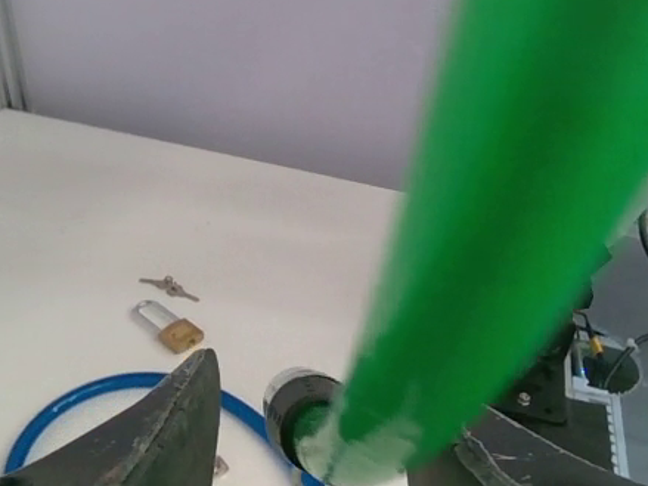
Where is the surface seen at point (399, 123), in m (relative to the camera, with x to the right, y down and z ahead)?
(0.099, -0.156, 0.848)

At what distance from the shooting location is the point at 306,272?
65.9 centimetres

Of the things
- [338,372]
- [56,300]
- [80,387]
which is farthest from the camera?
[56,300]

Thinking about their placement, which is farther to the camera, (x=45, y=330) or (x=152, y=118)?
(x=152, y=118)

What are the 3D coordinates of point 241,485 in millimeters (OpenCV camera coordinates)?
(-59, 172, 437)

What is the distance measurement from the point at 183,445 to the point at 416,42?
754 millimetres

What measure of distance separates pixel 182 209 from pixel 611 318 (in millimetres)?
482

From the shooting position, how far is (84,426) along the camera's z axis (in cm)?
46.7

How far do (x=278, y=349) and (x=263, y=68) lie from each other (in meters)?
0.45

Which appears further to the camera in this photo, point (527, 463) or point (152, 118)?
point (152, 118)

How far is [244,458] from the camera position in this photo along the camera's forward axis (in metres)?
0.46

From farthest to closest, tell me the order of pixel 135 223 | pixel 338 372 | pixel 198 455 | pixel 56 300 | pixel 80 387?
1. pixel 135 223
2. pixel 56 300
3. pixel 338 372
4. pixel 80 387
5. pixel 198 455

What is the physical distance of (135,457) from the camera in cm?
8.3

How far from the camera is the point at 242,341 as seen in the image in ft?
1.84

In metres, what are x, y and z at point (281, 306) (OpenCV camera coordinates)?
(-0.041, 0.062, 0.608)

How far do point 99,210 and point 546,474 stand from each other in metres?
0.71

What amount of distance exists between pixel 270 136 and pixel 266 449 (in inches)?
21.05

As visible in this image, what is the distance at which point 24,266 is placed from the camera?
24.66 inches

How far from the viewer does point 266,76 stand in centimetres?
86.3

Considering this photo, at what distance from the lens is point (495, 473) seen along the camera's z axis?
0.08 m

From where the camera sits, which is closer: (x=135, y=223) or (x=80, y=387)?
(x=80, y=387)

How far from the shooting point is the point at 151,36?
2.882 feet

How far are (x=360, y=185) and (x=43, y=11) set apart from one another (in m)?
0.51
